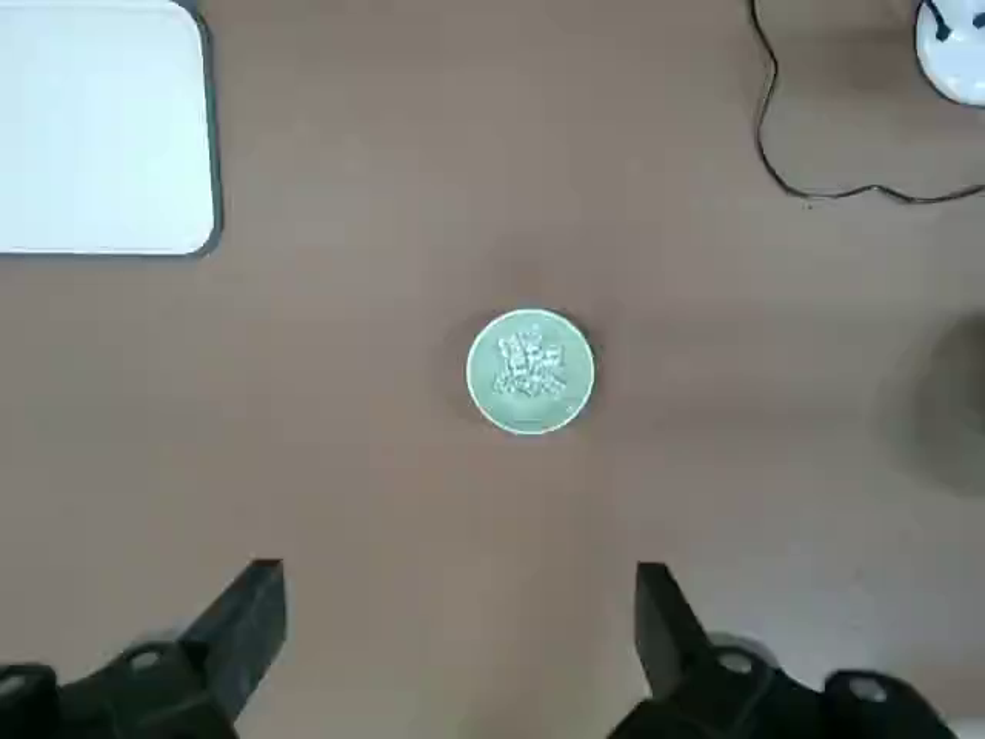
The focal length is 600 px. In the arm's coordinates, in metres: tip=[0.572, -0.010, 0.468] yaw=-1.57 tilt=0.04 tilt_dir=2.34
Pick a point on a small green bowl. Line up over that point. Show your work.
Small green bowl: pixel (530, 373)
Going straight down, the gripper lands at: (507, 359)
Offset right in the image ≈ 0.022 m
Offset up in the image ≈ -0.013 m
Image right, in the arm's axes = (cos(yaw), sin(yaw)) = (cos(-1.57), sin(-1.57)) = (0.001, -1.000)
Image up, in the arm's axes = (-sin(yaw), cos(yaw)) = (1.000, 0.001)
Move = offset right × image right + offset up × image up = 0.022 × (0.001, -1.000) + (-0.013) × (1.000, 0.001) = (-0.013, -0.022) m
New position = tip + move = (0.572, -0.010) + (-0.013, -0.022) = (0.559, -0.032) m
Length of the move = √((-0.013)² + (-0.022)²) = 0.026 m
Lined up before moving (within 0.02 m)? 0.026 ≥ 0.02, so no
